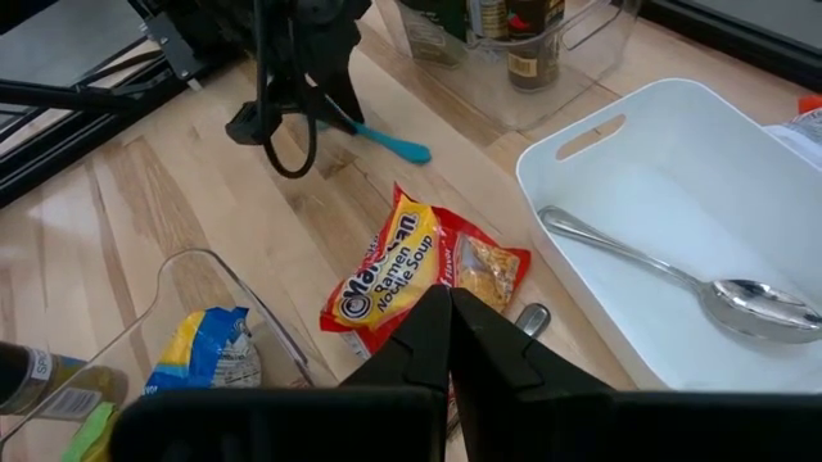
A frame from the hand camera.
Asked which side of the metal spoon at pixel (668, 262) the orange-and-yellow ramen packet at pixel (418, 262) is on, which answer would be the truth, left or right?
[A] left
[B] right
A

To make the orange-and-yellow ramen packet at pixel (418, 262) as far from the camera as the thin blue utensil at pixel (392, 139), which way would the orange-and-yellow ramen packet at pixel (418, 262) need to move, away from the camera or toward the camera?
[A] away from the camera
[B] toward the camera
A

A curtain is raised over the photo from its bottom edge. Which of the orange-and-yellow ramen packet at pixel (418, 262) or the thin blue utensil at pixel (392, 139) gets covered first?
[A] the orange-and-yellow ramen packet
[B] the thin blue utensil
A

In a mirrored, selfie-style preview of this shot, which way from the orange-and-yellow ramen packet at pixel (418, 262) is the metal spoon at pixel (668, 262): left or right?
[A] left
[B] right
A

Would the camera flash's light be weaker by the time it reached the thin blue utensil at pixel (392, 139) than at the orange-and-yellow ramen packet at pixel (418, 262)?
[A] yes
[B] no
A

